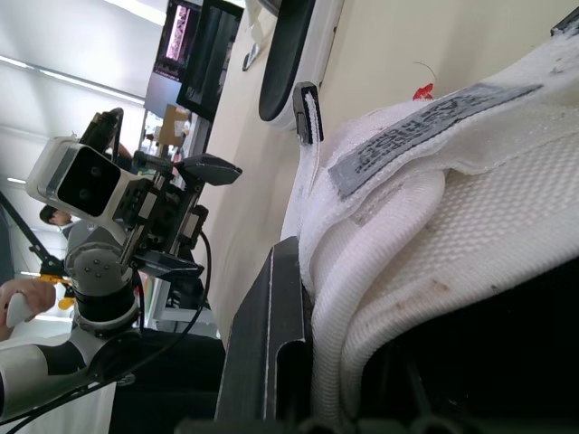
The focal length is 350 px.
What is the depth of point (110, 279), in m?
0.34
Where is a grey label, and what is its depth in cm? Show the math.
Pixel: (425, 131)
Endpoints: (333, 181), (499, 87)
Size in the image = √((499 − 333)² + (181 − 87)²) = 191 px
Real size ≈ 3.6 cm
Depth = focal length × real size / size in the image = 350 × 3.6 / 191 = 6.6 cm
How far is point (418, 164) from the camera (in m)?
0.06
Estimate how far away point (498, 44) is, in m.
0.13
